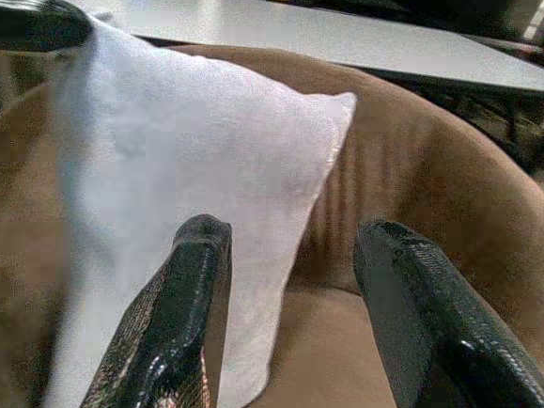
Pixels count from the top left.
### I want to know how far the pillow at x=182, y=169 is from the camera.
31.5 cm

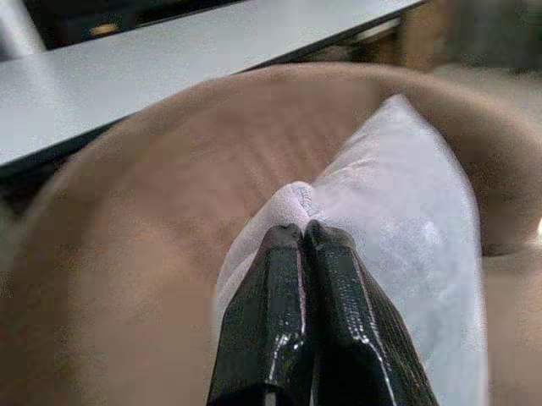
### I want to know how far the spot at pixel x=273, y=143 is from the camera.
50.0 cm

